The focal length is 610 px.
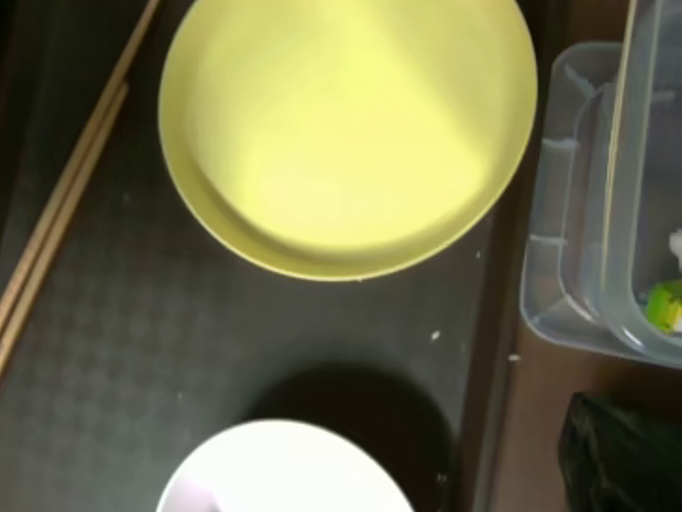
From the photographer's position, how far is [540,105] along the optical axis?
0.992 feet

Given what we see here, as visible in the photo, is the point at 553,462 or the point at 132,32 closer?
the point at 553,462

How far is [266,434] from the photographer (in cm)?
27.6

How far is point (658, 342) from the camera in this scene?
0.639 ft

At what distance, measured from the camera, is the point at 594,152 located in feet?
0.970

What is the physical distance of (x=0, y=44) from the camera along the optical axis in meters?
0.351

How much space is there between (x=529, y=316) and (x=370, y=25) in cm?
16.4

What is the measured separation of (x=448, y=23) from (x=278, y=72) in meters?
0.090

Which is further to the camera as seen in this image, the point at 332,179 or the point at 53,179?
the point at 53,179

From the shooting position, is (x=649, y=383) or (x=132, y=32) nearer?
(x=649, y=383)

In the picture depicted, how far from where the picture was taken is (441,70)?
308mm

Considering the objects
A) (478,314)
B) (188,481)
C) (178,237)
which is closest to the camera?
(188,481)

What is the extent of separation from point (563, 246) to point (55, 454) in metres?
0.286

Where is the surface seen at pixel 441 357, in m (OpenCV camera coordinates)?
(0.046, 0.047, 0.299)

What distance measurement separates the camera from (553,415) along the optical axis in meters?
0.291

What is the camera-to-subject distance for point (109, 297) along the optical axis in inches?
12.91

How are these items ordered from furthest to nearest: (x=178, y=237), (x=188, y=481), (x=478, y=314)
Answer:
(x=178, y=237), (x=478, y=314), (x=188, y=481)

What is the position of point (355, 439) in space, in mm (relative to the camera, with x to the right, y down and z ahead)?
(6, 88, 303)

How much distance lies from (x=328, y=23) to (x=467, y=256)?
14.1cm

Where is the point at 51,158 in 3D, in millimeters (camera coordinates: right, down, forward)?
(-172, -58, 340)

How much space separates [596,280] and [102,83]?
0.916 feet

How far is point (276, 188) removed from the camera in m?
0.317

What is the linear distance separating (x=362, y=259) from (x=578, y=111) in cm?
12.2
